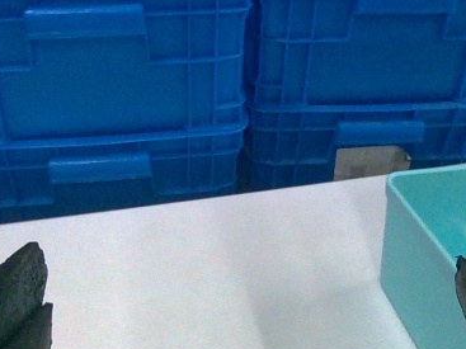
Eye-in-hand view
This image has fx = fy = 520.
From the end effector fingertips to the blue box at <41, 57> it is 424 mm.
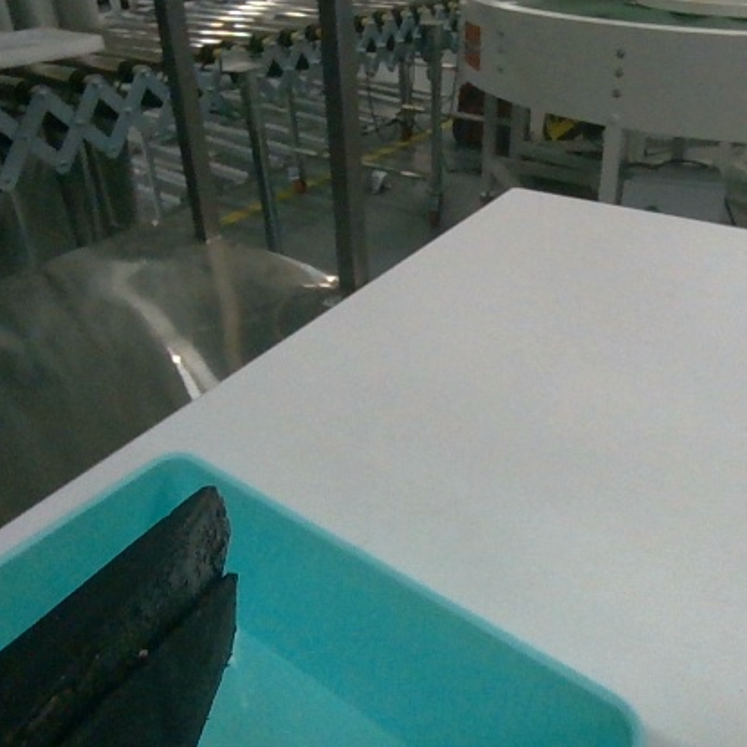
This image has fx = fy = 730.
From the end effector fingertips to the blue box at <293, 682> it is 292 mm.
